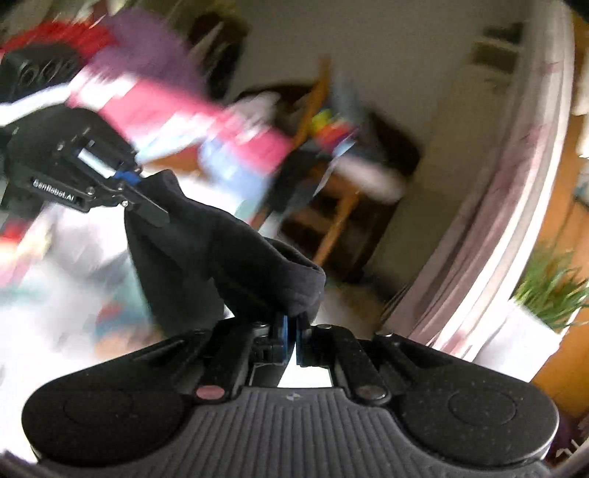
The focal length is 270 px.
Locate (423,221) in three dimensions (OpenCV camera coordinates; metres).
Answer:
(0.586, -0.125, 1.144)

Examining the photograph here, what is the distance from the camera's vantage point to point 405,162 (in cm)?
141.9

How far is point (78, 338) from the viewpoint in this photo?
367 mm

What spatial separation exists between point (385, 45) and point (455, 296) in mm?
1936

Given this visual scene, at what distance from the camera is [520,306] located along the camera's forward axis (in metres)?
0.726

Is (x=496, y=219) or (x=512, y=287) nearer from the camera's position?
(x=496, y=219)

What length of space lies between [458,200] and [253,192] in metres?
0.903

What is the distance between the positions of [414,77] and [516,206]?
1454 millimetres

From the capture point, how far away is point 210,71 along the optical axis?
257.2 cm

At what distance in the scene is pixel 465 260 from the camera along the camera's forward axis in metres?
0.496

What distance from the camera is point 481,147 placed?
922mm

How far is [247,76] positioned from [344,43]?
1.237m

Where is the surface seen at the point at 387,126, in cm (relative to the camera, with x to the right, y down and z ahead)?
(58.5, -76.8, 152.5)

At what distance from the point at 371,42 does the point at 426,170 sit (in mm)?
1288

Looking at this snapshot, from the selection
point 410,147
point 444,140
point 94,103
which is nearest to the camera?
point 94,103

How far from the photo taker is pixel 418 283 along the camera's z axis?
74.1cm

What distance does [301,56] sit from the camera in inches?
81.03

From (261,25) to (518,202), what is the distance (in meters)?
3.388

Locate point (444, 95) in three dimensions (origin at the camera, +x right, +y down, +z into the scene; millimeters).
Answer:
(910, -926, 1276)

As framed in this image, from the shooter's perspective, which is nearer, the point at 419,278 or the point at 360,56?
the point at 419,278

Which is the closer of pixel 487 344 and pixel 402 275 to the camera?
pixel 487 344

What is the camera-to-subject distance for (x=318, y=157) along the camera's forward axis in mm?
1031

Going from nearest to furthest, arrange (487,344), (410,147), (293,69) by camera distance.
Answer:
1. (487,344)
2. (410,147)
3. (293,69)
